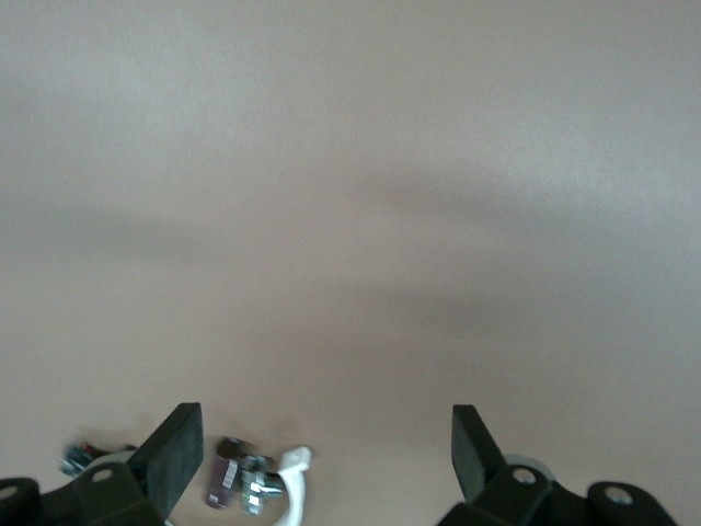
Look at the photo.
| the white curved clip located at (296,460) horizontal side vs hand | Left. |
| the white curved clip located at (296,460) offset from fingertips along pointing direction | 9 in. |
